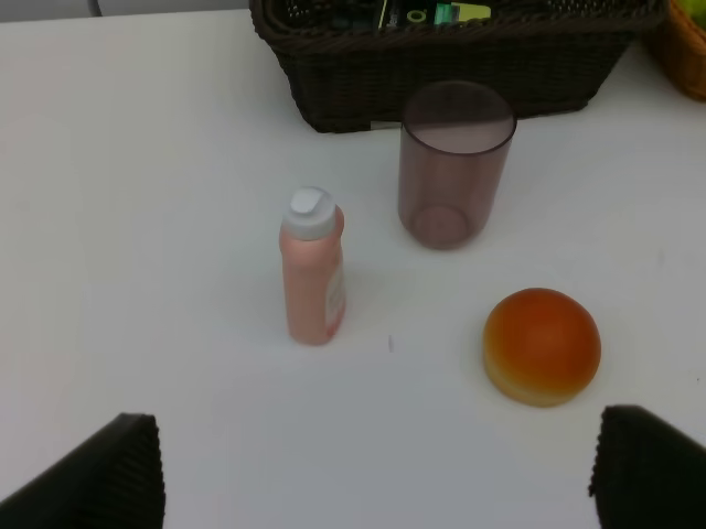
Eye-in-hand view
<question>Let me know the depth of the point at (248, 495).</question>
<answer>That's 362 millimetres.</answer>
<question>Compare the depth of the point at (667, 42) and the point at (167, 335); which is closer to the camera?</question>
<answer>The point at (167, 335) is closer.</answer>
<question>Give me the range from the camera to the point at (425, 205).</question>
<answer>Estimated at 429 millimetres.</answer>
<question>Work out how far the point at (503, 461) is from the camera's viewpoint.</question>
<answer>Its depth is about 378 millimetres.</answer>
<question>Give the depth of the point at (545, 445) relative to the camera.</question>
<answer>Roughly 384 millimetres.</answer>
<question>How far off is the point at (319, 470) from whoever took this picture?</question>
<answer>Roughly 372 millimetres.</answer>
